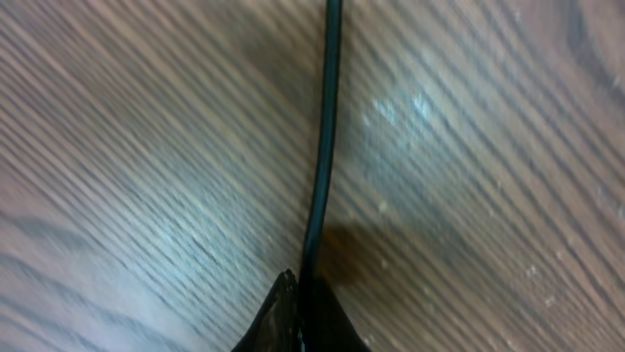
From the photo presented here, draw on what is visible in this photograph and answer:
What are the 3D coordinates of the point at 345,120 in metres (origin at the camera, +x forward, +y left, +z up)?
(0.096, -0.011, 0.016)

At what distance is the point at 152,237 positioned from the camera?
10.5cm

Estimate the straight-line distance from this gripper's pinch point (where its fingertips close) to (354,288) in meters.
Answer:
0.02

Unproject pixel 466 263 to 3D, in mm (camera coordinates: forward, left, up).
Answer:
(103, -52, -29)

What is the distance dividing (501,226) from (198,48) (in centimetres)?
10.9

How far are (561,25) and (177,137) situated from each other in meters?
0.12

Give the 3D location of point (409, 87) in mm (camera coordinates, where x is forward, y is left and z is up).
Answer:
(93, -30, 26)

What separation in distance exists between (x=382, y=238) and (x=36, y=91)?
118 millimetres

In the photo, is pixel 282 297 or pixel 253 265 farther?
pixel 253 265

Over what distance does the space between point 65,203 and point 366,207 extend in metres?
0.10

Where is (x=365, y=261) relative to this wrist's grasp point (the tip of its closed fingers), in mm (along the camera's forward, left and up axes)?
(10, -19, 6)

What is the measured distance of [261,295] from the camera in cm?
10.8

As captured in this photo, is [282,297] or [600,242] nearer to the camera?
[282,297]

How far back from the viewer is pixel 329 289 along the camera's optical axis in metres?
0.08

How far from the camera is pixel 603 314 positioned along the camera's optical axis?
0.10 meters

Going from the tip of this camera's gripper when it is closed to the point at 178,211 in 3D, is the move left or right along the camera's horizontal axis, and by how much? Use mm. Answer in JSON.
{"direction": "left", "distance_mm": 43}

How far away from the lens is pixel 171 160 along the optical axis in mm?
100

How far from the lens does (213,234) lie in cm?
10.4

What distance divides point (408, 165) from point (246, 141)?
51 mm

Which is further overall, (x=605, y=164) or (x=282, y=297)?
(x=605, y=164)

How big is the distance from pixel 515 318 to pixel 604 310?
2.9cm

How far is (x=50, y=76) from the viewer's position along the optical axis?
96 mm

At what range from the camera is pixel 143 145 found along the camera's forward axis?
0.10 metres

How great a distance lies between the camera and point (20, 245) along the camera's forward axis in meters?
0.11

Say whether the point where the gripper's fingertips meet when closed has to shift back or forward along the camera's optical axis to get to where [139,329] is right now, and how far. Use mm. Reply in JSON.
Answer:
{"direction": "forward", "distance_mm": 18}
